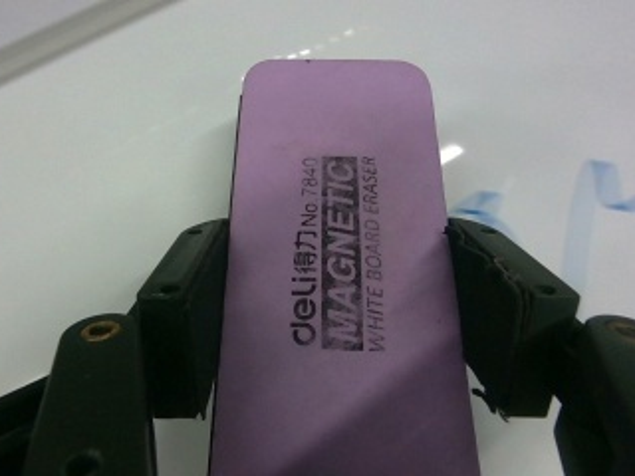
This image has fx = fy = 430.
From this vantage point, how far off is the spot at (330, 294)? I need it in cm. Answer: That's 8.5 centimeters.
How far apart, point to point, are the purple magnetic board eraser at (336, 276) and the spot at (8, 177)? I need it in cm. Answer: Straight line: 12.5 centimeters.
Work out how far the purple magnetic board eraser at (336, 276) is from the camera's viewpoint. I need it in cm. Answer: Maybe 8.6 centimeters.
